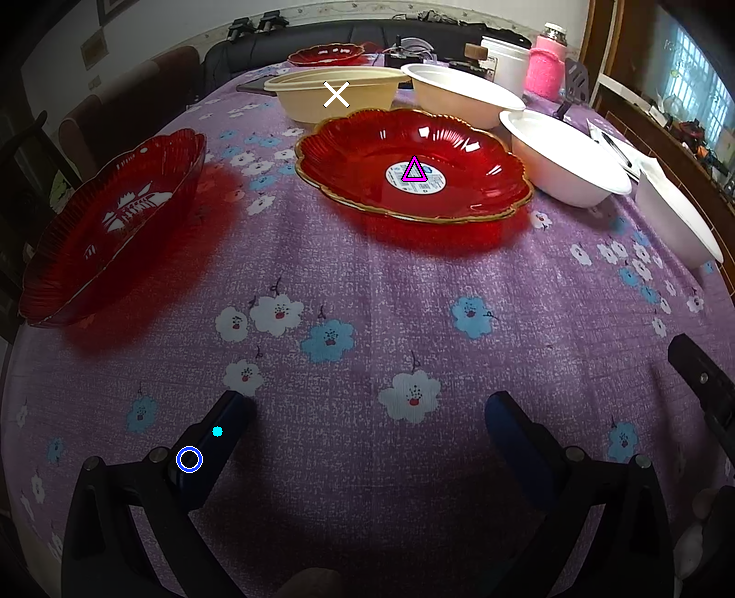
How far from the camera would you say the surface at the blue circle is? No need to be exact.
61 millimeters
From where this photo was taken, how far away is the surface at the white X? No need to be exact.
181 millimeters
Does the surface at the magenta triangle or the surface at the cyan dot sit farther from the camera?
the surface at the magenta triangle
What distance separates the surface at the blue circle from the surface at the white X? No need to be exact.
251 millimeters
